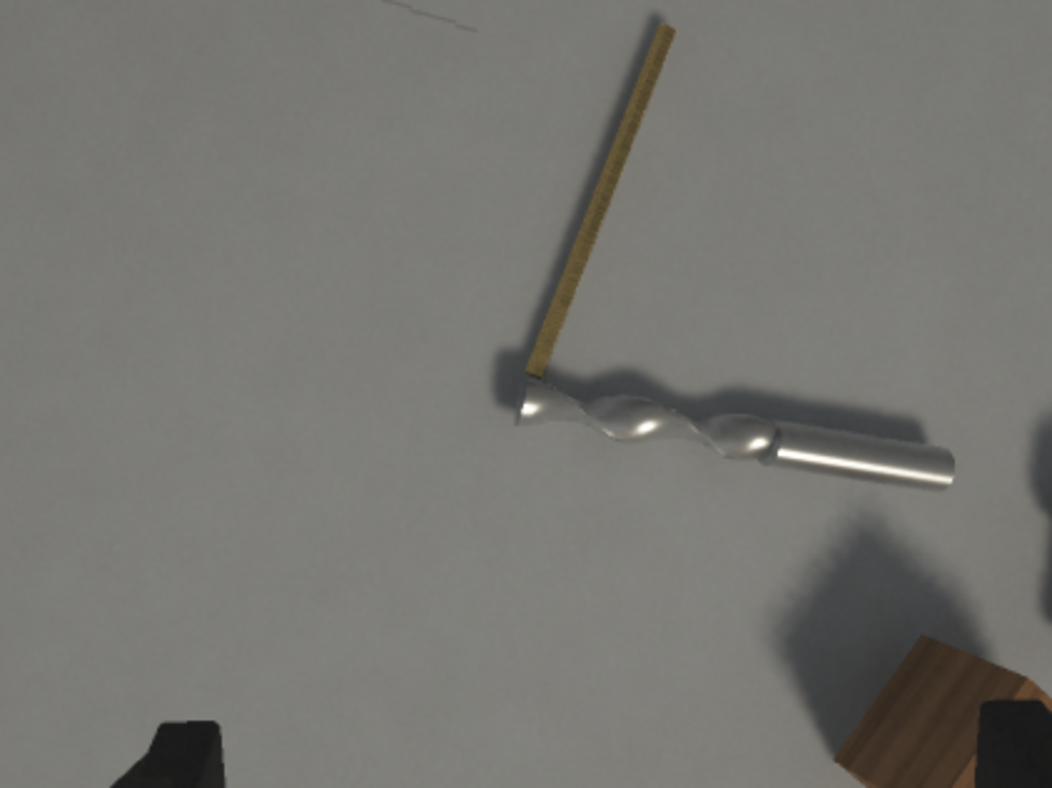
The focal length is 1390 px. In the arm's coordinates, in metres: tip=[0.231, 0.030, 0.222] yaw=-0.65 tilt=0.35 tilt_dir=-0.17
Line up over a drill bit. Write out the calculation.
Drill bit: pixel (746, 437)
Where the gripper would land: (297, 499)
Error right in the picture ≈ 0.092 m
Error up in the picture ≈ 0.006 m
Picture right, in the arm's axes = (cos(yaw), sin(yaw)) = (cos(-0.65), sin(-0.65)) = (0.796, -0.605)
Picture up, in the arm's axes = (-sin(yaw), cos(yaw)) = (0.605, 0.796)
Move = error right * picture right + error up * picture up = 0.092 * (0.796, -0.605) + 0.006 * (0.605, 0.796) = (0.077, -0.051) m
New position = tip + move = (0.231, 0.030) + (0.077, -0.051) = (0.308, -0.021) m
Length of the move = sqrt(0.077^2 + (-0.051)^2) = 0.092 m
Lined up already (within 0.02 m)? 0.092 >= 0.02, so no
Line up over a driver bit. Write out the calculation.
Driver bit: pixel (602, 200)
Where the gripper would land: (297, 499)
Error right in the picture ≈ 0.063 m
Error up in the picture ≈ 0.056 m
Picture right, in the arm's axes = (cos(yaw), sin(yaw)) = (cos(-0.65), sin(-0.65)) = (0.796, -0.605)
Picture up, in the arm's axes = (-sin(yaw), cos(yaw)) = (0.605, 0.796)
Move = error right * picture right + error up * picture up = 0.063 * (0.796, -0.605) + 0.056 * (0.605, 0.796) = (0.084, 0.006) m
New position = tip + move = (0.231, 0.030) + (0.084, 0.006) = (0.315, 0.036) m
Length of the move = sqrt(0.084^2 + 0.006^2) = 0.084 m
Lined up already (within 0.02 m)? 0.084 >= 0.02, so no
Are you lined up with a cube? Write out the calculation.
Cube: pixel (938, 754)
Where the gripper would land: (297, 499)
Error right in the picture ≈ 0.125 m
Error up in the picture ≈ -0.060 m
Picture right, in the arm's axes = (cos(yaw), sin(yaw)) = (cos(-0.65), sin(-0.65)) = (0.796, -0.605)
Picture up, in the arm's axes = (-sin(yaw), cos(yaw)) = (0.605, 0.796)
Move = error right * picture right + error up * picture up = 0.125 * (0.796, -0.605) + (-0.060) * (0.605, 0.796) = (0.063, -0.123) m
New position = tip + move = (0.231, 0.030) + (0.063, -0.123) = (0.294, -0.093) m
Length of the move = sqrt(0.063^2 + (-0.123)^2) = 0.138 m
Lined up (within 0.02 m)? 0.138 >= 0.02, so no
